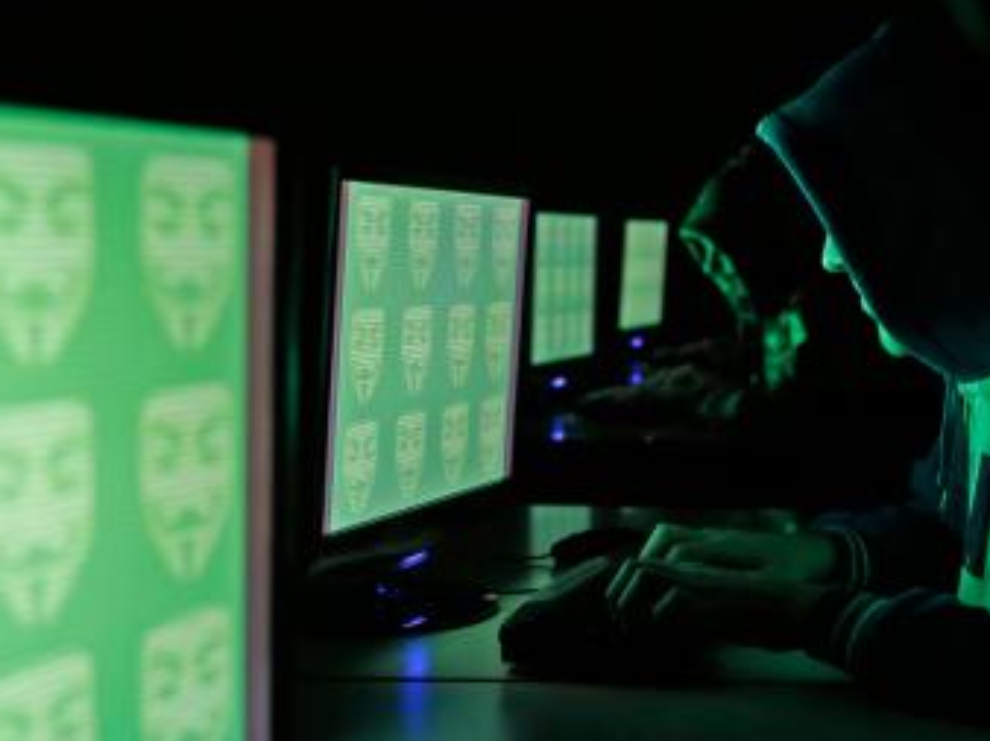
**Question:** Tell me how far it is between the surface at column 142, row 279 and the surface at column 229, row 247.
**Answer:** My estimate is 6.7 cm.

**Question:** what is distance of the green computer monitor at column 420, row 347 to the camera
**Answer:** Depth: 186.8 cm.

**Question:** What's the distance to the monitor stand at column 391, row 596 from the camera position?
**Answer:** That's 192.7 cm.

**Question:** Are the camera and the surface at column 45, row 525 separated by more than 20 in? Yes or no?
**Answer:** Yes.

